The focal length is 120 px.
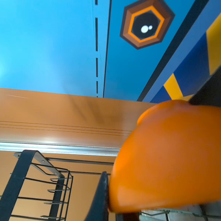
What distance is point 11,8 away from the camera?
4.15 inches

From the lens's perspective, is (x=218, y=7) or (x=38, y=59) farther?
(x=38, y=59)

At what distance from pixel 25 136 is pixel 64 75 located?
56.0 centimetres

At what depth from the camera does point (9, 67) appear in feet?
0.56

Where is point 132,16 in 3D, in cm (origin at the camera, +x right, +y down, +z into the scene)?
(1.9, -7.6, 10.5)

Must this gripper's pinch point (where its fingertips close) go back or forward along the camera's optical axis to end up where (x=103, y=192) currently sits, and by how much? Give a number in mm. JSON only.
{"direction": "back", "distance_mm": 23}

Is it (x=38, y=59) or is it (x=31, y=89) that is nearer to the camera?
(x=38, y=59)

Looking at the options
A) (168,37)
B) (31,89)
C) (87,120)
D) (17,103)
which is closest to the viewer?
(168,37)

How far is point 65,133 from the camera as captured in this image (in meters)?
0.51

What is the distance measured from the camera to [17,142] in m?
0.74

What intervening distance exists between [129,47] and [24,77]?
0.16 m

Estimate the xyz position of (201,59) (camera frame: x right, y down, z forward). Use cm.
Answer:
(10.5, -5.5, 14.0)

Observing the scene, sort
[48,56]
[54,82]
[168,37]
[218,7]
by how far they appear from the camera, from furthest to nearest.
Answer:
[54,82] → [48,56] → [168,37] → [218,7]

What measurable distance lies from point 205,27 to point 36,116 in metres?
0.38

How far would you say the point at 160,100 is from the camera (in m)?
0.23

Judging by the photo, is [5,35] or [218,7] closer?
[218,7]

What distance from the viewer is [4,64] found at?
16.8 centimetres

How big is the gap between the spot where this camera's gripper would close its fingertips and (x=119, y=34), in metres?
0.12

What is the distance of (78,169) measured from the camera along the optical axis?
0.76 metres

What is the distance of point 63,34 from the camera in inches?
4.89

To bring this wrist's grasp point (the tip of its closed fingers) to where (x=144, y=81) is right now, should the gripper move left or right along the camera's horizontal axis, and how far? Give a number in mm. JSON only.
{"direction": "right", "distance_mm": 50}

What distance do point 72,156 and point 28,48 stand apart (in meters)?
0.74

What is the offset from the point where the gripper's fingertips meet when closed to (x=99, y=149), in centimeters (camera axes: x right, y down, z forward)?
(-7.1, 18.1, 68.6)

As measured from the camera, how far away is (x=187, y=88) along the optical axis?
190 millimetres

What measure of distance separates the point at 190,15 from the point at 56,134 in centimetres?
54.9

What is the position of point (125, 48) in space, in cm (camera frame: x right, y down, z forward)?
(1.6, -6.4, 13.4)

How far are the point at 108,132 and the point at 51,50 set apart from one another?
35.7 centimetres
